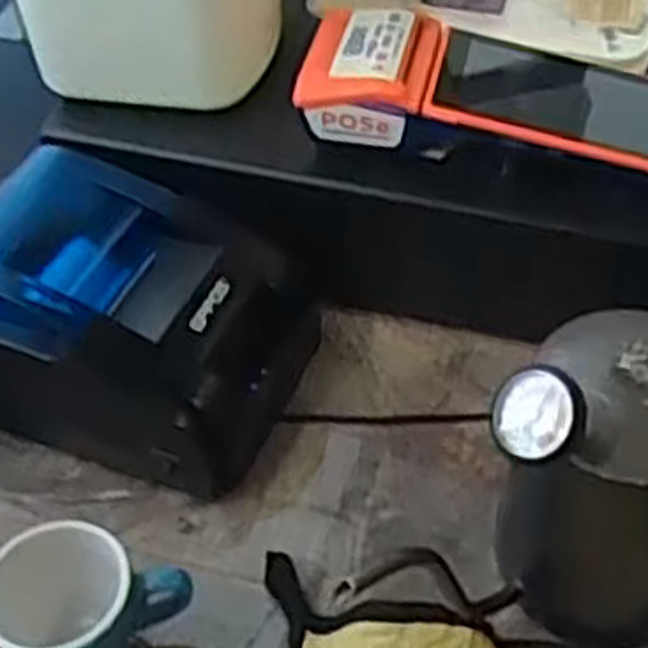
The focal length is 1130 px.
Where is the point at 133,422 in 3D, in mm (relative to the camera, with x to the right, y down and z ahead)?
(-92, 48, 559)

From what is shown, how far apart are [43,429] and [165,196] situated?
5.34 inches

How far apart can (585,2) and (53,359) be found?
0.38 meters

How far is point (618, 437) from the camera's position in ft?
1.42

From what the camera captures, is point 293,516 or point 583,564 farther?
point 293,516

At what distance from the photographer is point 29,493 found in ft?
1.96

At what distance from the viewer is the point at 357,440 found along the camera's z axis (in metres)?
0.61

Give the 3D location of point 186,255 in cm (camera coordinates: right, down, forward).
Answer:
(-7.3, -3.7, 60.7)

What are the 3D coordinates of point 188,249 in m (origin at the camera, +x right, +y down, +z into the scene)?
(-0.071, -0.039, 0.606)

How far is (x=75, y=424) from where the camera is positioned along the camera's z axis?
0.58 meters

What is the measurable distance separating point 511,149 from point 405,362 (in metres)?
0.14

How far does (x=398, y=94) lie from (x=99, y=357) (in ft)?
0.64

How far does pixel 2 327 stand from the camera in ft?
1.82

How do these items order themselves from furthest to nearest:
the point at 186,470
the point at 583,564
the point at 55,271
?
1. the point at 55,271
2. the point at 186,470
3. the point at 583,564

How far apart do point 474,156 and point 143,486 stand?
0.793 feet

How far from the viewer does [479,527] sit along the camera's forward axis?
0.57m

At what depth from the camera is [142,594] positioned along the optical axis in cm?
50.2

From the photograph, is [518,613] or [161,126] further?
[161,126]

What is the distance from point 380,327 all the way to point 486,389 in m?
0.08

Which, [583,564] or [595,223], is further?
[595,223]

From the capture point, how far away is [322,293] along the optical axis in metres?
0.66

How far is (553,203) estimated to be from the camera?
1.898 ft

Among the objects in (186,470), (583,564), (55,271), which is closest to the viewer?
(583,564)
